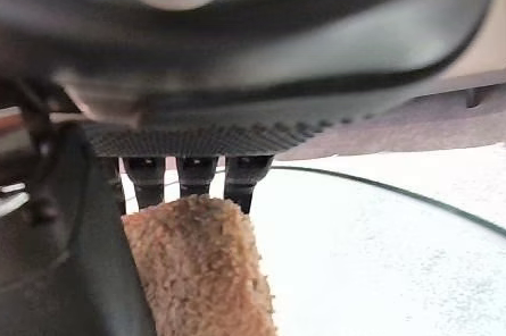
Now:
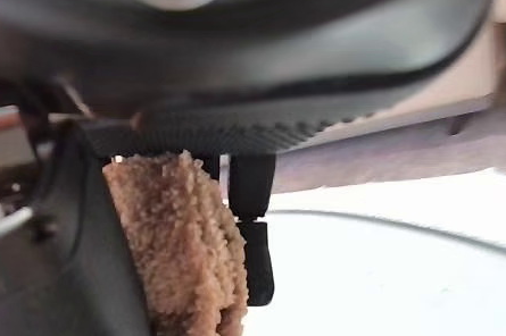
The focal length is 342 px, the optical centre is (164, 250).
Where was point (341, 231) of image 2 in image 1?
[348, 198]
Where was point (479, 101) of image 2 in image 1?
[499, 74]
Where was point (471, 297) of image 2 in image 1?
[458, 264]
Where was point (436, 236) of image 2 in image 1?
[436, 206]
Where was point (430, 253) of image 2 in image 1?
[428, 222]
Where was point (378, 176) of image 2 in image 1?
[391, 146]
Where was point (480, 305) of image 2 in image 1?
[465, 271]
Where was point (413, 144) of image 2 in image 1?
[430, 115]
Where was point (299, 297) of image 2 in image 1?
[300, 259]
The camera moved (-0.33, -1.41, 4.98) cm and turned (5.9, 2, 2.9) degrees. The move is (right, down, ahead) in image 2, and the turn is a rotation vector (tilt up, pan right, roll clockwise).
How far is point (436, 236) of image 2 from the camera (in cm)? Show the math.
In image 1: (436, 206)
Lens distortion: small
Corrected for the turn = (436, 206) rotated by (-5.9, -2, -2.9) degrees = (413, 229)
Shift in x = 413 − 436 = -23 px
Pixels from centre = 413 − 164 = 249 px
Depth = (focal length × move right − pixels from centre × move ahead) / shift = (342 × (-0.33) − 249 × 4.98) / (-23) = (-112.86 − 1240.02) / (-23) = -1352.88 / (-23) = 58.8 cm
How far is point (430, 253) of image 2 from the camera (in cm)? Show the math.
In image 1: (428, 222)
Lens distortion: small
Corrected for the turn = (428, 222) rotated by (-5.9, -2, -2.9) degrees = (407, 245)
Shift in x = 407 − 430 = -23 px
Pixels from centre = 407 − 164 = 243 px
Depth = (focal length × move right − pixels from centre × move ahead) / shift = (342 × (-0.33) − 243 × 4.98) / (-23) = (-112.86 − 1210.14) / (-23) = -1323 / (-23) = 57.5 cm
